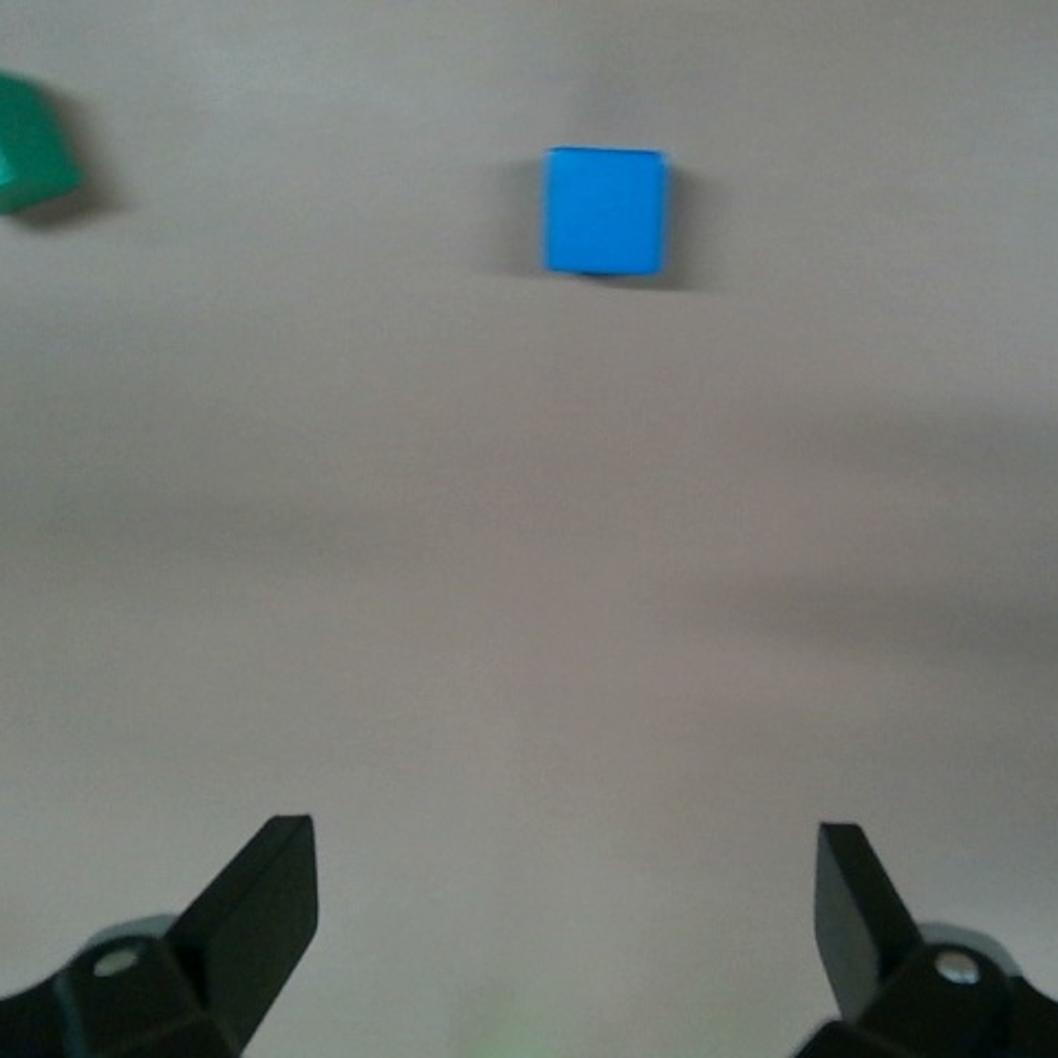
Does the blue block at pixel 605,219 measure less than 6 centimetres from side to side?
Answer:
yes
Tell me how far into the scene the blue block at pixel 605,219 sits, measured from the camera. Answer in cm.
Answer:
34.6
